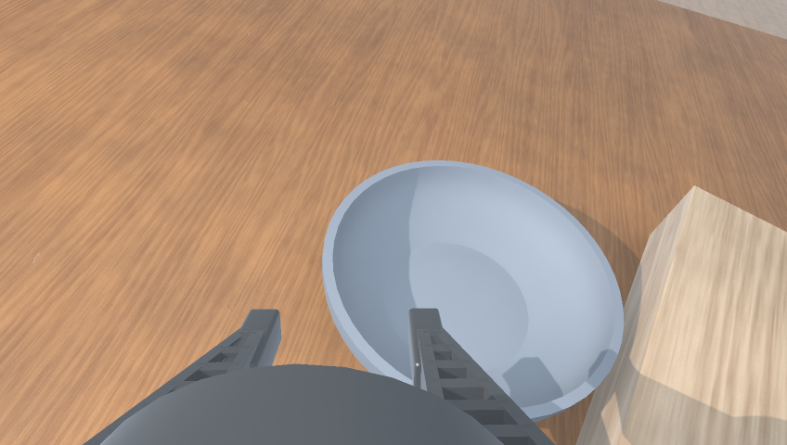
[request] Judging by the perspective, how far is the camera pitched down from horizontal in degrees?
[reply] ~48 degrees
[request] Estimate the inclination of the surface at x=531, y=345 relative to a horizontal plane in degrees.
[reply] ~23 degrees
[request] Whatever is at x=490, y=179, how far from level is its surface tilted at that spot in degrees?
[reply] ~85 degrees
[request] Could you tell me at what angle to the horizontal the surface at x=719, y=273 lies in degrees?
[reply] ~0 degrees
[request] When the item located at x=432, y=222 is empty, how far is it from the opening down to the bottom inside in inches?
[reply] ~1.4 in
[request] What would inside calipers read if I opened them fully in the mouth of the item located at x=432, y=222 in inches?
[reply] ~5.9 in
